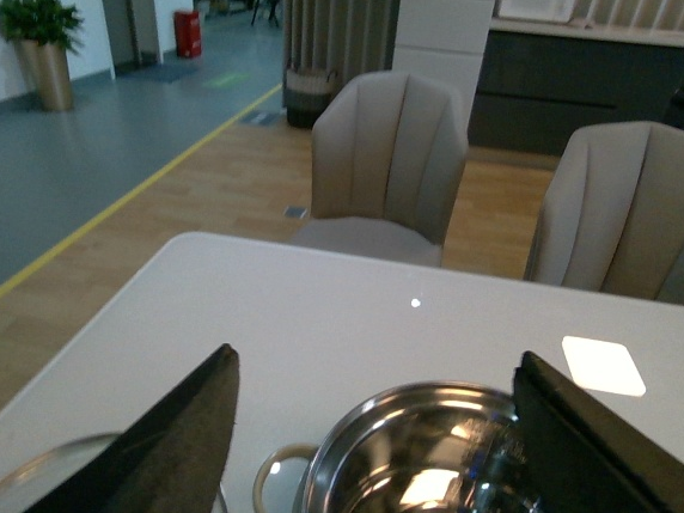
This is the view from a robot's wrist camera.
Which one is farther, camera-wise: the spot at pixel column 572, row 231 or the spot at pixel column 260, row 304?
The spot at pixel column 572, row 231 is further.
Distance between the spot at pixel column 157, row 288 and the spot at pixel column 144, row 455 please
It comes to 0.706 metres.
distance from camera to the spot at pixel column 611, row 178?
Depth: 1.043 metres.
how far behind the spot at pixel column 191, row 378, depth-wise, is the spot at pixel column 205, row 337?
That's about 0.548 metres.
